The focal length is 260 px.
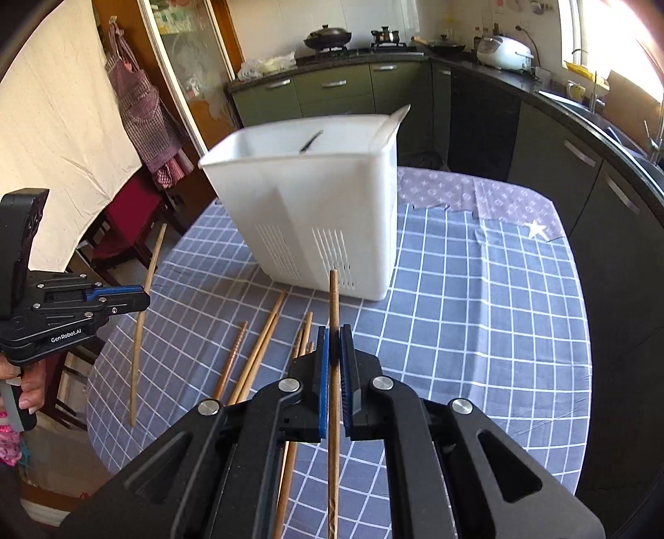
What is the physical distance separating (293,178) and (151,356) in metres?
0.279

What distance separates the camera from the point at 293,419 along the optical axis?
0.070 meters

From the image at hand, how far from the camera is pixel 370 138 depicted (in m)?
0.161

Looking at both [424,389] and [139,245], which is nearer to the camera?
[424,389]

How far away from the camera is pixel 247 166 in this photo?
15.2 centimetres

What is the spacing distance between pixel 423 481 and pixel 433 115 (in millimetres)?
1873

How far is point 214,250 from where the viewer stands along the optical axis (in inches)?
13.57

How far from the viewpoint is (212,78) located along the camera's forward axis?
1.053m

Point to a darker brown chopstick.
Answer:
[333, 299]

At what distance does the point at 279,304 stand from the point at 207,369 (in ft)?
0.348

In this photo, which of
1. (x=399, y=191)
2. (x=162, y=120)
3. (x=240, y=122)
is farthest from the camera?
(x=240, y=122)

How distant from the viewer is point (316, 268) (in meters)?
0.229

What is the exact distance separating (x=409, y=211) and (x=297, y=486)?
0.328 metres

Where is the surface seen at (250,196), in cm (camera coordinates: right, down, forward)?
(-5.8, -5.7, 17.6)

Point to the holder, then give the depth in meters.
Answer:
(311, 207), 0.167 meters

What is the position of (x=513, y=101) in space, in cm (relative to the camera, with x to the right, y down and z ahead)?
(65.9, -61.8, 57.4)

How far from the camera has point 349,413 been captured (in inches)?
2.86

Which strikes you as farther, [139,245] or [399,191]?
[139,245]

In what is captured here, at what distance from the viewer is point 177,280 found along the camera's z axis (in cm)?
32.3
